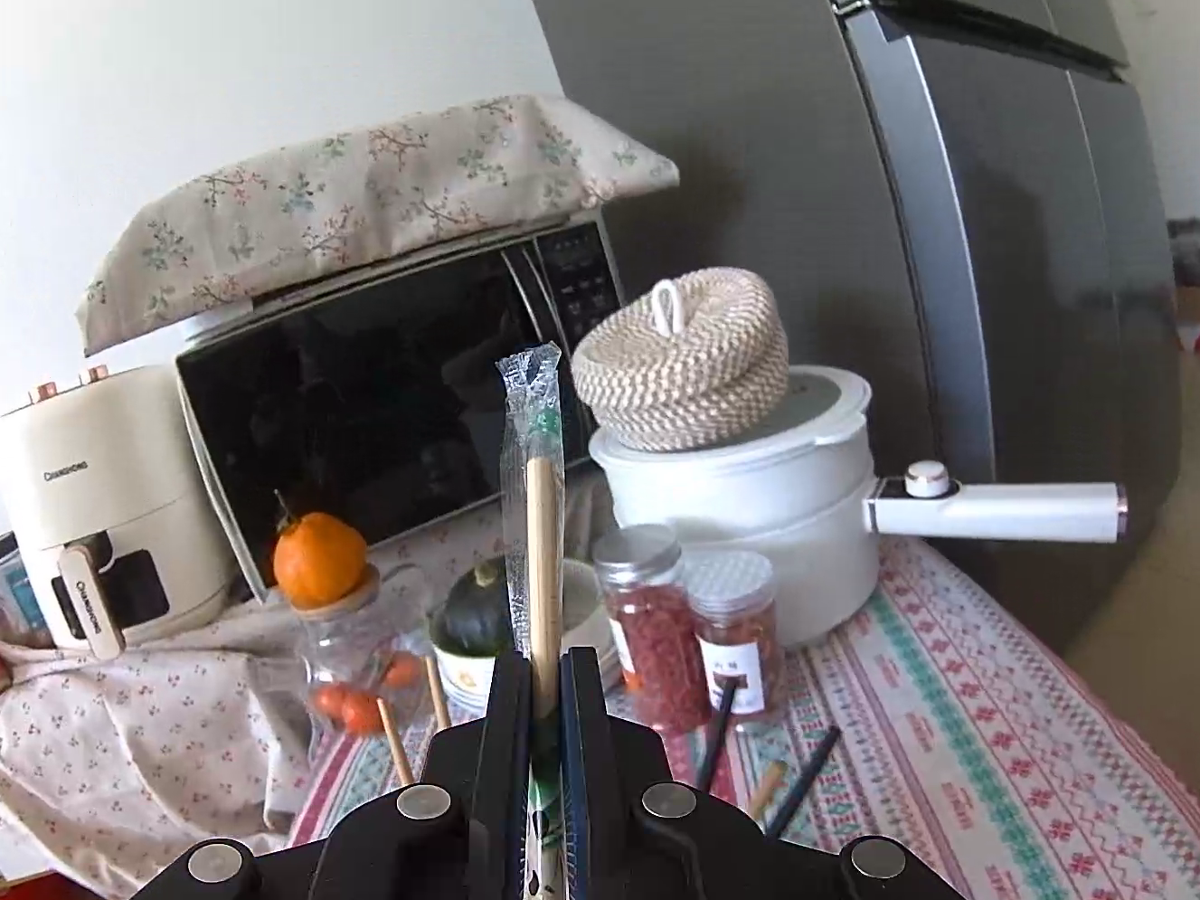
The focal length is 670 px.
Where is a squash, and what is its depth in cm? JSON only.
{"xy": [475, 620], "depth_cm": 52.1}
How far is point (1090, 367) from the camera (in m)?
0.624
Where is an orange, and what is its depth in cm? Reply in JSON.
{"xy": [318, 558], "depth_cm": 51.9}
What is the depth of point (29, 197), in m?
0.739
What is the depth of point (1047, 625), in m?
0.655
